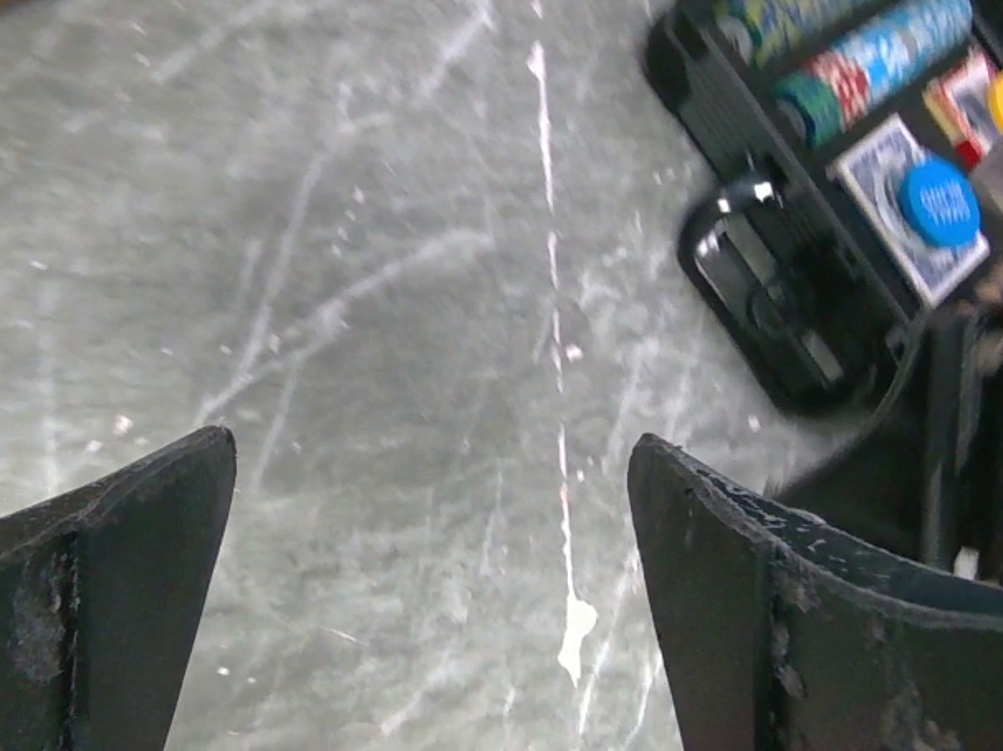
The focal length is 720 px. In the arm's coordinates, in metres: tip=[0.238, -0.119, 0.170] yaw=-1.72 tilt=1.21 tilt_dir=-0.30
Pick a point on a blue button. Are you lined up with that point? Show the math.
Blue button: at (937, 202)
Where the gripper would land if it went straight down: (297, 504)
Gap right in the image ≈ 0.299 m
Gap up in the image ≈ 0.158 m
Image right, in the arm's axes = (cos(yaw), sin(yaw)) = (cos(-1.72), sin(-1.72)) = (-0.149, -0.989)
Image up, in the arm's axes = (-sin(yaw), cos(yaw)) = (0.989, -0.149)
Move = gap right · image right + gap up · image up = 0.299 · (-0.149, -0.989) + 0.158 · (0.989, -0.149) = (0.112, -0.319) m
Target = tip + move = (0.238, -0.119) + (0.112, -0.319) = (0.350, -0.438) m
Distance to move = √(0.112² + (-0.319)²) = 0.338 m
Lined up (within 0.02 m)? 0.338 ≥ 0.02, so no
